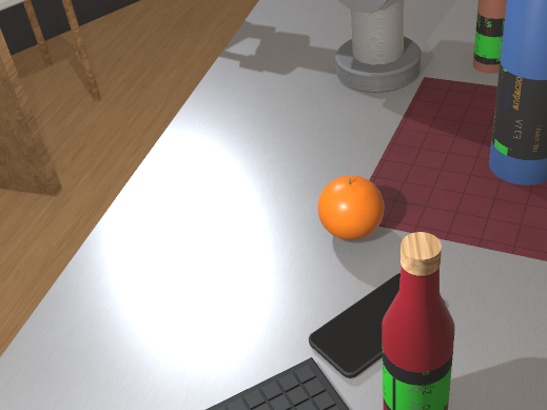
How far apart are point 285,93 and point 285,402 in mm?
592

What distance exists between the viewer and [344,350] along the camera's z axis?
753mm

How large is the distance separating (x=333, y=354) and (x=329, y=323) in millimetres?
43

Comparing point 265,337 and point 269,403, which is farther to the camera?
point 265,337

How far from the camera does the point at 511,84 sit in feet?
2.814

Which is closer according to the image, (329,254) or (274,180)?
(329,254)

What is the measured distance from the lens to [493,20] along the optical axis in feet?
3.566

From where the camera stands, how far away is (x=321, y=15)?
1359 mm

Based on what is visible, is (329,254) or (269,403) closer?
(269,403)

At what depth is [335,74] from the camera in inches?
46.95

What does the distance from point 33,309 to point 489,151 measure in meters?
1.305

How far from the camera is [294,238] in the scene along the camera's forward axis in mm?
903

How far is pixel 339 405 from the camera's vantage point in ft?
2.285

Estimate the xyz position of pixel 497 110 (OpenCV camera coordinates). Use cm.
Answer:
(27.9, -11.8, 90.2)

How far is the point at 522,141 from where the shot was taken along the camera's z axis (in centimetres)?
89.3

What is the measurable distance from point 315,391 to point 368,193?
25.2 cm

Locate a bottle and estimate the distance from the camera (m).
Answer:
(491, 21), 1.089 m

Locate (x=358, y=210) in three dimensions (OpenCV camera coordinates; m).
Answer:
(0.099, 0.006, 0.840)
